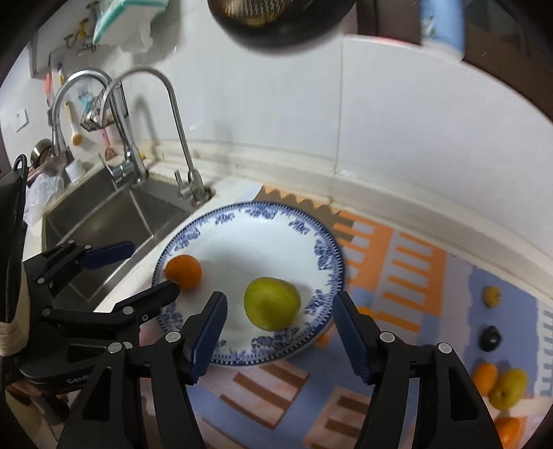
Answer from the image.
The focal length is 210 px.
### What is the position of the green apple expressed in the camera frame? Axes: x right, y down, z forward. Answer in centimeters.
[-0.6, 5.0, 16.0]

